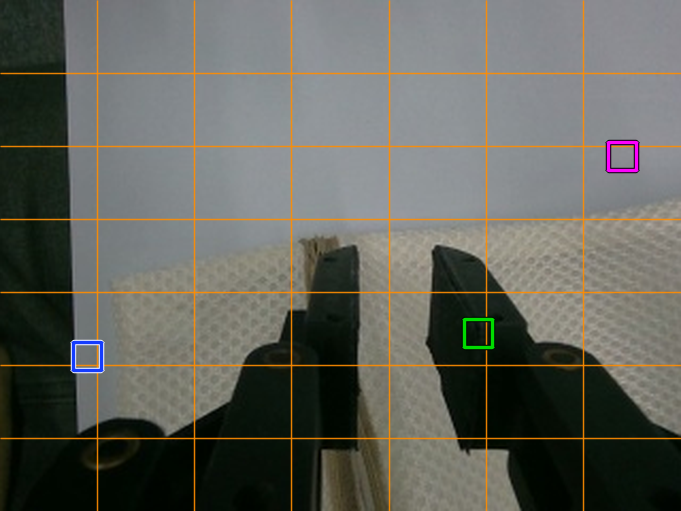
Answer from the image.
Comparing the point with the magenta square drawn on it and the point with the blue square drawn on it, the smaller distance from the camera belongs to the point with the blue square drawn on it.
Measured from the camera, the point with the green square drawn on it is 74 mm away.
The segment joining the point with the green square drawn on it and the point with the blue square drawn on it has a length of 128 mm.
